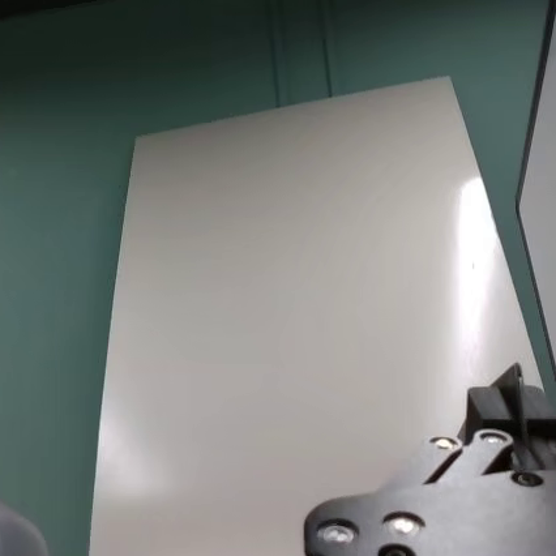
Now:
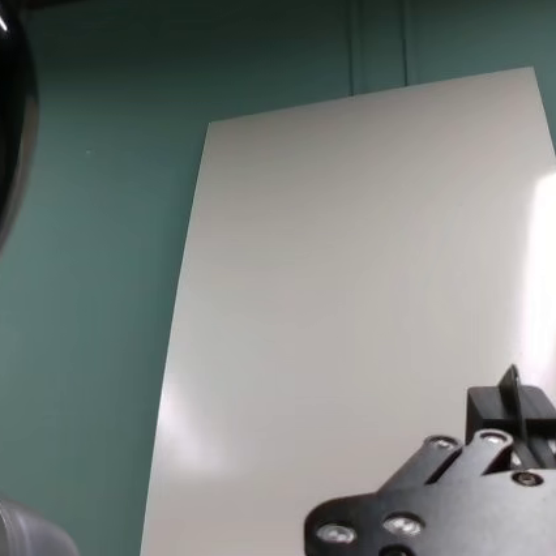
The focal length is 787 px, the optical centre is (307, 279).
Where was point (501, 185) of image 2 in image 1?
[427, 190]
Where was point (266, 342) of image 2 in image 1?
[205, 350]
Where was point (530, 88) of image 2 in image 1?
[449, 97]
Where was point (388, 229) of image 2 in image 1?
[320, 235]
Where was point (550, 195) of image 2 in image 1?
[472, 197]
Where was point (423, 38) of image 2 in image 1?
[345, 51]
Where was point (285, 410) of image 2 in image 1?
[226, 416]
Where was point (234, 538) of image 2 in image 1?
[180, 546]
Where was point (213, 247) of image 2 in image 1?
[146, 259]
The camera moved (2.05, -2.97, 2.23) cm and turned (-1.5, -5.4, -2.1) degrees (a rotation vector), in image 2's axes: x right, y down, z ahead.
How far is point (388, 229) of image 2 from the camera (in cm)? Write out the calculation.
Match in image 1: (320, 235)
Lens distortion: small
Corrected for the turn = (320, 235) rotated by (1.5, 5.4, 2.1) degrees = (397, 216)
Disparity in y = 216 - 229 = -13 px
Pixels from centre = 216 - 279 = -63 px
Depth = (focal length * move down - pixels from centre * move ahead) / disparity = (787 * (-2.97) - (-63) * 2.23) / (-13) = (-2337.39 - (-140.49)) / (-13) = -2196.9 / (-13) = 169.0 cm
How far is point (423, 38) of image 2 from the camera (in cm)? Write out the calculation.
Match in image 1: (345, 51)
Lens distortion: small
Corrected for the turn = (345, 51) rotated by (1.5, 5.4, 2.1) degrees = (429, 29)
Disparity in y = 29 - 38 = -9 px, too small to triangulate
Estimated depth: about 198.4 cm
